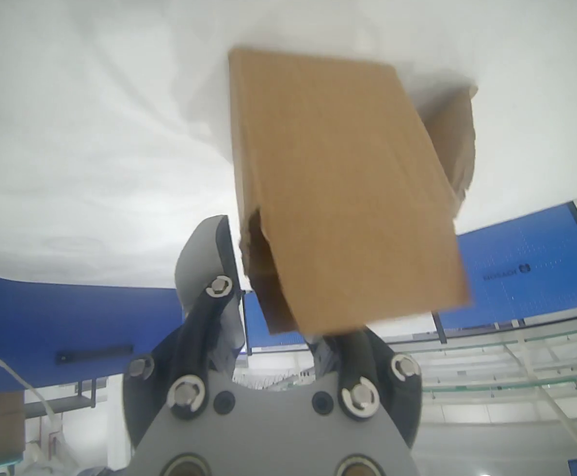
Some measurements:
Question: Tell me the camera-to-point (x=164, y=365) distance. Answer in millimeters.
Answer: 67 millimetres

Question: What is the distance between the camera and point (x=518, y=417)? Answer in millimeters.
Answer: 3588 millimetres

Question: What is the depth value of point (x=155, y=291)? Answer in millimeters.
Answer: 546 millimetres

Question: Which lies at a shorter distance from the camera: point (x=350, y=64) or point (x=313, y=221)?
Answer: point (x=313, y=221)

